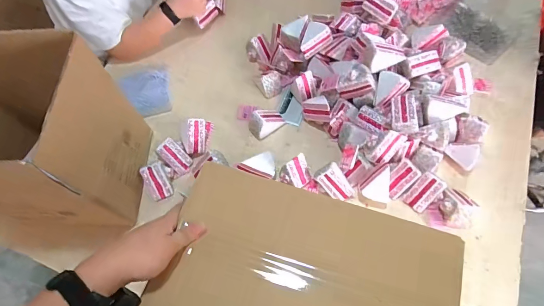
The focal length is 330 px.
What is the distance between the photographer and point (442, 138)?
0.752 metres

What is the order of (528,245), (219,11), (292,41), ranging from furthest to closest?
(528,245) > (219,11) > (292,41)

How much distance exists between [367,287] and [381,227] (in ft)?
0.293

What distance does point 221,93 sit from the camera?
3.127ft

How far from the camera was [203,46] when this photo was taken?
110.9 centimetres

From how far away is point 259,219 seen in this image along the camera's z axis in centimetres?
48.3

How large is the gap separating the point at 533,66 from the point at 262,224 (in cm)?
93.9

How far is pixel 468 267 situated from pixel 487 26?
2.285ft

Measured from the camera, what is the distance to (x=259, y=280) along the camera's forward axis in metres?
0.467

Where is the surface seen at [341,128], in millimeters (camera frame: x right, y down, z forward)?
(174, -61, 822)

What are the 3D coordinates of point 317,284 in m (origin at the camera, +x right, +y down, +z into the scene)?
(0.067, 0.195, 0.482)

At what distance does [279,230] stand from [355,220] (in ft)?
0.393

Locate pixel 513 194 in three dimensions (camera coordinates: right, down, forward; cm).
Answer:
(57.1, 9.8, 77.2)

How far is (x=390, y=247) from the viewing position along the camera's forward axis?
1.592ft

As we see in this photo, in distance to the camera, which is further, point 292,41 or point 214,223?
point 292,41

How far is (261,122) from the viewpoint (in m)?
0.829

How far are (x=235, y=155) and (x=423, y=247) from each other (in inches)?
19.82

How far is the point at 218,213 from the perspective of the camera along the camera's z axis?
460 mm

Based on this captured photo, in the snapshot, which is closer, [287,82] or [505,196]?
[505,196]

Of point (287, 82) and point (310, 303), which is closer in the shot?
point (310, 303)

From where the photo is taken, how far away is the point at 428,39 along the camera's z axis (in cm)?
90.9

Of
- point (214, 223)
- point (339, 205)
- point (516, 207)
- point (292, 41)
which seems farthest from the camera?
point (292, 41)

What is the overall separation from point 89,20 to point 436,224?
102.6cm
